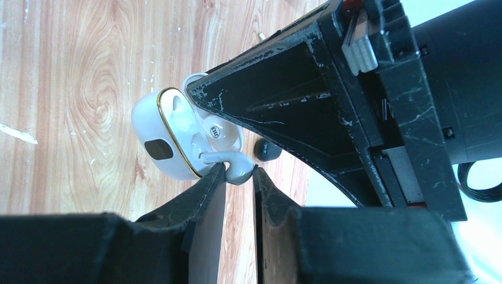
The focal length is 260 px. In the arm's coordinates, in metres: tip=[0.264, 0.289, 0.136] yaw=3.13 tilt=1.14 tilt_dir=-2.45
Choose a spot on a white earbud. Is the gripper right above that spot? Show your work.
White earbud: at (239, 171)
Where the gripper would land: (238, 171)
Offset right in the picture ≈ -0.007 m
Offset up in the picture ≈ 0.004 m
Picture right, in the arm's axes = (cos(yaw), sin(yaw)) = (cos(3.13), sin(3.13)) = (-1.000, 0.012)
Picture up, in the arm's axes = (-sin(yaw), cos(yaw)) = (-0.012, -1.000)
Move = offset right × picture right + offset up × picture up = -0.007 × (-1.000, 0.012) + 0.004 × (-0.012, -1.000) = (0.007, -0.004) m
Target = tip + move = (0.264, 0.289) + (0.007, -0.004) = (0.271, 0.285) m
Distance to move = √(0.007² + (-0.004)²) = 0.008 m
Lined up (within 0.02 m)? 0.008 < 0.02, so yes
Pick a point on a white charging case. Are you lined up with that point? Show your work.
White charging case: at (182, 132)
Where the gripper would land: (238, 171)
Offset right in the picture ≈ -0.025 m
Offset up in the picture ≈ 0.027 m
Picture right, in the arm's axes = (cos(yaw), sin(yaw)) = (cos(3.13), sin(3.13)) = (-1.000, 0.012)
Picture up, in the arm's axes = (-sin(yaw), cos(yaw)) = (-0.012, -1.000)
Move = offset right × picture right + offset up × picture up = -0.025 × (-1.000, 0.012) + 0.027 × (-0.012, -1.000) = (0.025, -0.027) m
Target = tip + move = (0.264, 0.289) + (0.025, -0.027) = (0.289, 0.262) m
Distance to move = √(0.025² + (-0.027)²) = 0.037 m
Lined up (within 0.02 m)? 0.037 ≥ 0.02, so no
